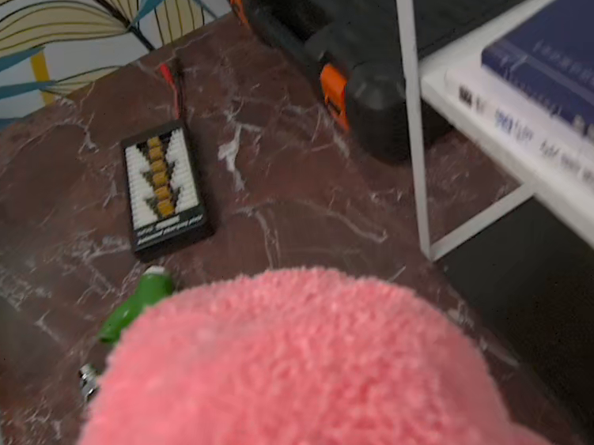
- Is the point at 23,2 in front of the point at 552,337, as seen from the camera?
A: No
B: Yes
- A
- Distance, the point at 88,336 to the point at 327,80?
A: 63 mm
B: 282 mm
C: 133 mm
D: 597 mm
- B
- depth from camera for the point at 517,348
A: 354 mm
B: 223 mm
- A
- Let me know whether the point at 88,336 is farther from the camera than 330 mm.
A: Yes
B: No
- A
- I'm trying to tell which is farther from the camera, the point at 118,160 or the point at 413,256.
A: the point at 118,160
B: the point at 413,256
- A
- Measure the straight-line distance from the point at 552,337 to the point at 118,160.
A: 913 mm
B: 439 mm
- B
